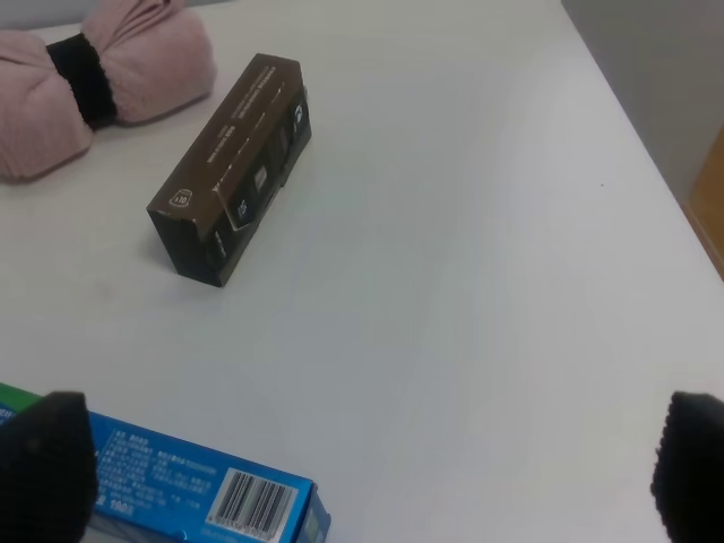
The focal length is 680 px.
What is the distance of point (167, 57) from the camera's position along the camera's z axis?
0.496 m

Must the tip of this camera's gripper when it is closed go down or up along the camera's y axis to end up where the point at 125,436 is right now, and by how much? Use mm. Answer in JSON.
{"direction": "down", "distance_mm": 47}

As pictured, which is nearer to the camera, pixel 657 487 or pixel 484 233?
pixel 657 487

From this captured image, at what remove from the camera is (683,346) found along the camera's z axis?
15.98 inches

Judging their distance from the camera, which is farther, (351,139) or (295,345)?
(351,139)

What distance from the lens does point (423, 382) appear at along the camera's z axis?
401 mm

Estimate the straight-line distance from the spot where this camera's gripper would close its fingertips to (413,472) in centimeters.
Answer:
26.3

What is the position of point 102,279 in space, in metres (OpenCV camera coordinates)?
(-0.171, 0.003, 0.456)

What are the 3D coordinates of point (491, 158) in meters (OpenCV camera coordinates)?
(0.097, -0.086, 0.503)

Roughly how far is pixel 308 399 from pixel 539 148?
257 millimetres

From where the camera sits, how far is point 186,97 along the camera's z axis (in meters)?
0.531

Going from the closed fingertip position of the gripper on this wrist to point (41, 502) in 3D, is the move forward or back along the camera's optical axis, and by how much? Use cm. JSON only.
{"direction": "back", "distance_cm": 1.9}

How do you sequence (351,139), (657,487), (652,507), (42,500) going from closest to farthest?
1. (42,500)
2. (657,487)
3. (652,507)
4. (351,139)

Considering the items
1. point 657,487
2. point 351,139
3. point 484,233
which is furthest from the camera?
point 351,139

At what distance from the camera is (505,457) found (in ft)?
1.223

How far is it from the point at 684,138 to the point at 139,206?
811 millimetres

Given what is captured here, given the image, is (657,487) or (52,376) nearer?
(657,487)

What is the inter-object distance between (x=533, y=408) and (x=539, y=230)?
132mm

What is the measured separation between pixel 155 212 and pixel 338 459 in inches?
6.94

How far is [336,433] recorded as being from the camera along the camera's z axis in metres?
0.386

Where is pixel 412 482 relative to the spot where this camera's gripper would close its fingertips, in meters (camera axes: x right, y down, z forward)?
(0.024, 0.080, 0.248)

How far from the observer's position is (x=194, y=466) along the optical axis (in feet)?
1.055

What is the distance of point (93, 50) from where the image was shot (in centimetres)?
48.7

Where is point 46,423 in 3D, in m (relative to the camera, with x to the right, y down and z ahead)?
(-0.046, 0.022, 0.102)

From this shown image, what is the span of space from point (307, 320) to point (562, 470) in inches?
6.79

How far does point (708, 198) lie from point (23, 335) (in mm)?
1001

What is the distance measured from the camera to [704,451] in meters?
0.107
